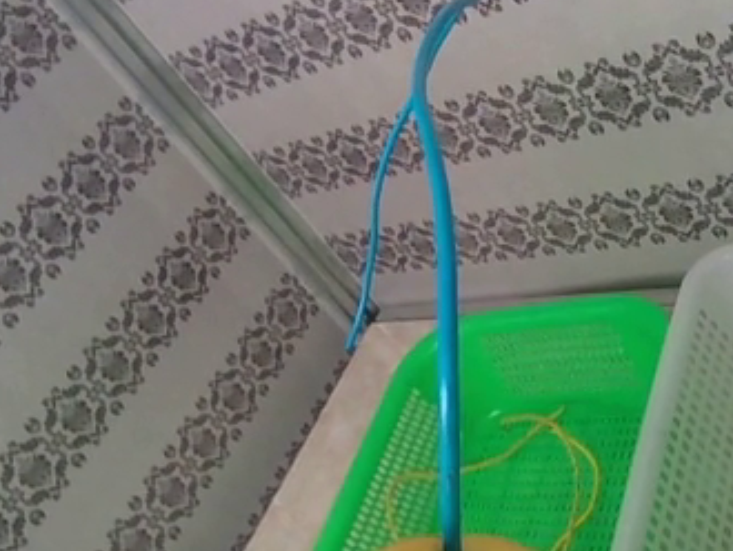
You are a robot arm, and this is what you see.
Q1. Need depth of the spot at (625, 207) from the camera. (in centimetres)
A1. approximately 77.0 cm

Q2. What distance is there between the spot at (43, 7) and the spot at (625, 207)? (in centimetres)
A2. approximately 58.2 cm

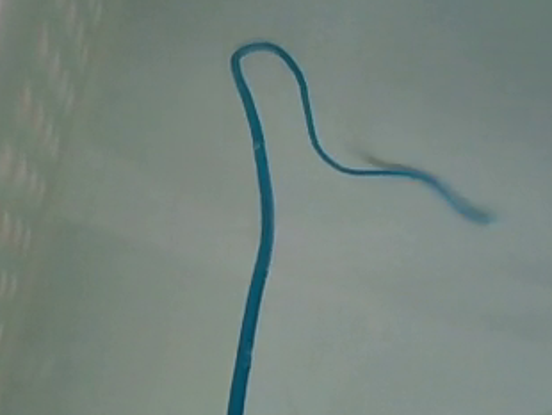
Q3. Need depth of the spot at (171, 104) from the camera. (in centimetres)
A3. approximately 23.7 cm

Q4. What distance is there between the spot at (97, 15) and the spot at (29, 235)? (in centimetres)
A4. approximately 7.2 cm

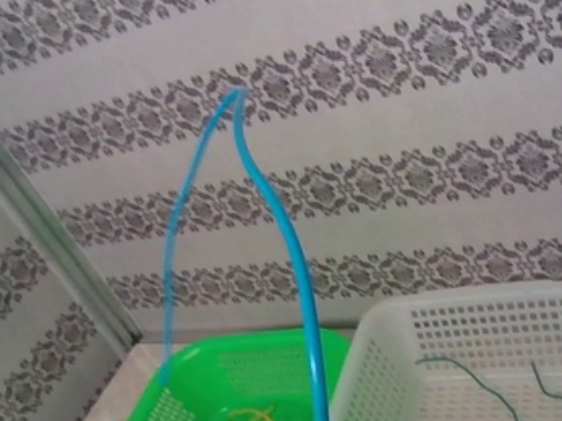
Q5. Need depth of the spot at (533, 25) from the camera. (in centimetres)
A5. approximately 55.6 cm

Q6. What distance is there between the spot at (251, 326) and the spot at (533, 25)? (in centimetres)
A6. approximately 58.7 cm

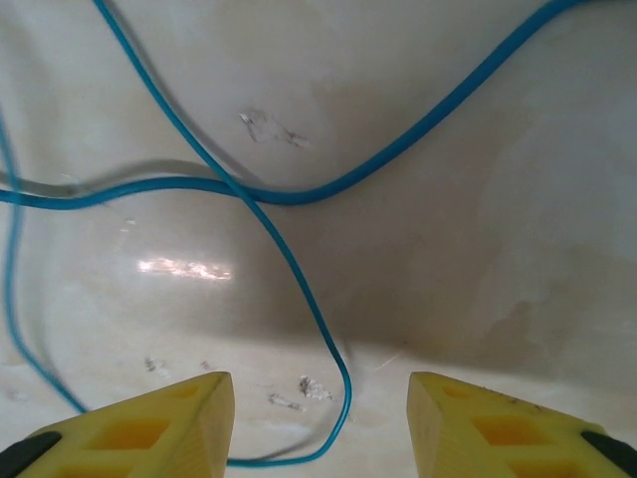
Q7. Need depth of the spot at (462, 80) from the camera. (in centimetres)
A7. approximately 8.0 cm

Q8. What distance is there between the spot at (103, 42) and the spot at (306, 373)? (in centimetres)
A8. approximately 9.6 cm

